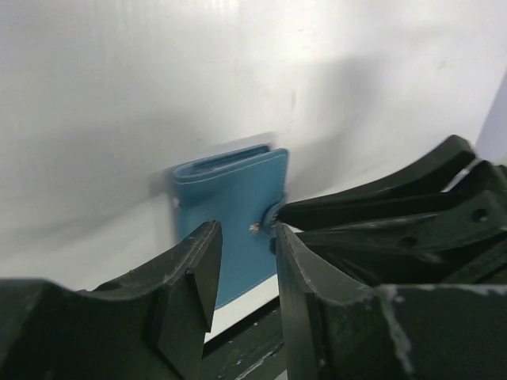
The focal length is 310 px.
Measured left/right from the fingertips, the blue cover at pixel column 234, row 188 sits 0.3 inches to the left.
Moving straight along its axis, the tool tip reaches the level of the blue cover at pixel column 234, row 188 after 1.3 inches.
